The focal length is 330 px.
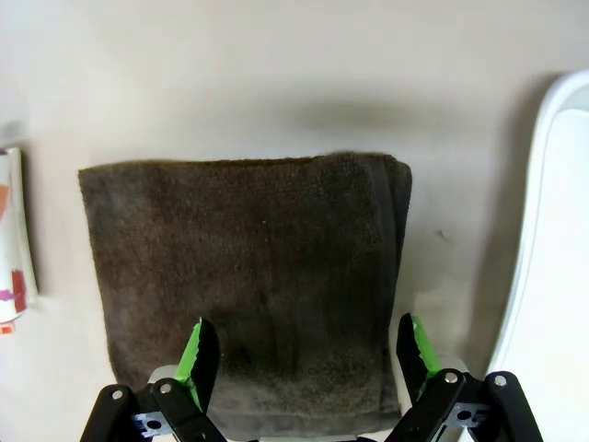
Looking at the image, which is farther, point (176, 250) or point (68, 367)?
point (68, 367)

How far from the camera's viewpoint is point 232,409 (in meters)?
0.165

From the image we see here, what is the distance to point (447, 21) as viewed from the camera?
12.4 centimetres

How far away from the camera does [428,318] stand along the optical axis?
0.154m

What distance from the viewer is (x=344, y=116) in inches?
5.56

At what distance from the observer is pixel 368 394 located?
0.503 ft

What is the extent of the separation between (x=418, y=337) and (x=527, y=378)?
0.362ft

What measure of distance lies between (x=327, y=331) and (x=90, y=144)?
16.2 cm

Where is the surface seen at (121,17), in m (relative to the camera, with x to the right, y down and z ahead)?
(-0.097, -0.117, 0.145)

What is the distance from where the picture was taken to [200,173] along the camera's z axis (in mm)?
147

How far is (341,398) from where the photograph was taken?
0.154 m

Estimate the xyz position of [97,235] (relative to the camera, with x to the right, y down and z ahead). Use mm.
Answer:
(-110, 5, 166)

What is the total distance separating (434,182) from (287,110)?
73 mm

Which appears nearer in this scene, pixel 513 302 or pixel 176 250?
pixel 513 302

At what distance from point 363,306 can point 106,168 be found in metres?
0.147

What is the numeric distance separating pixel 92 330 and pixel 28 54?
0.199 m

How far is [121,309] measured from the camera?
17.2cm

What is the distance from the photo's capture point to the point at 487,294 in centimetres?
14.6

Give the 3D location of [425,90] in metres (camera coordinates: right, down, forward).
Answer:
(0.058, -0.060, 0.133)

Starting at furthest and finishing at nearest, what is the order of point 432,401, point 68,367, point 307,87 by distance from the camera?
point 68,367 > point 307,87 > point 432,401

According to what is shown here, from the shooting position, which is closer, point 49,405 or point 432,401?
point 432,401

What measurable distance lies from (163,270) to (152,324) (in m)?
0.034

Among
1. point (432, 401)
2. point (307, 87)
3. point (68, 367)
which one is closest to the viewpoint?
point (432, 401)
